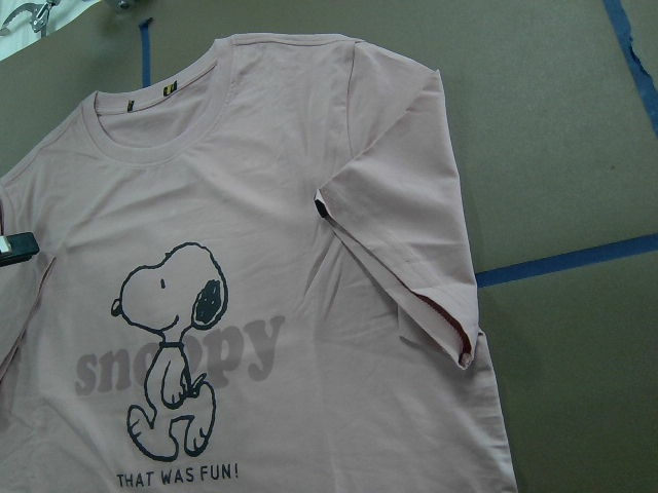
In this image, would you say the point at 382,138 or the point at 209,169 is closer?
the point at 382,138

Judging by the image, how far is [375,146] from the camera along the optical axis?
1.163 ft

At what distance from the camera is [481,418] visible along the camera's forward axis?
293 millimetres

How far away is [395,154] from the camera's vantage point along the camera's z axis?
1.145 feet

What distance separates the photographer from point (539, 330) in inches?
11.55

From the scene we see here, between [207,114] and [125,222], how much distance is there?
12.6 cm

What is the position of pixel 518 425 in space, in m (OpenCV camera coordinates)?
(0.113, 0.109, 0.285)

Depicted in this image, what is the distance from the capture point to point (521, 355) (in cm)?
29.4

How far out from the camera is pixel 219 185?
413 millimetres

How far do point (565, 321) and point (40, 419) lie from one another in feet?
1.445

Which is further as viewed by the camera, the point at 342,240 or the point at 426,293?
the point at 342,240

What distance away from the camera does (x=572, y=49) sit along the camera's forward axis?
32.8 cm

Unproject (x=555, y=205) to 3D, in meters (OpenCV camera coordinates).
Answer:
(0.146, -0.025, 0.308)

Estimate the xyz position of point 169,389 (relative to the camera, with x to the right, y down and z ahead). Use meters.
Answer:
(-0.130, 0.117, 0.383)

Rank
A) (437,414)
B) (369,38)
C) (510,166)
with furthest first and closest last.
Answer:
1. (369,38)
2. (510,166)
3. (437,414)

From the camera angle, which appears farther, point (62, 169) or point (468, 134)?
point (62, 169)

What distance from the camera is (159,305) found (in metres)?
0.408

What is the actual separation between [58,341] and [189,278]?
15.2 cm

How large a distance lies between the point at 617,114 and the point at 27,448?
0.542 metres

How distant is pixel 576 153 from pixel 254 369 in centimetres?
27.1

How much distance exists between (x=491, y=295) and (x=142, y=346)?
0.938 ft

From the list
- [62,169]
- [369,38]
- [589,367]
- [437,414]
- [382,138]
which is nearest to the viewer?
[589,367]

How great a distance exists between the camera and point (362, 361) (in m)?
0.330
